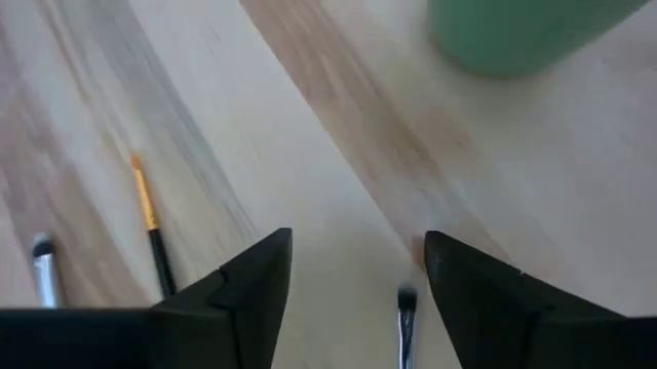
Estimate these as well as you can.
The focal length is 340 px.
Relative to the hand, does the green cup fall on the left or right?
=> Right
I need to know whether the thin brush at pixel 407,293 is less than 5.4cm from the hand's fingertips. (yes/no)
=> Yes
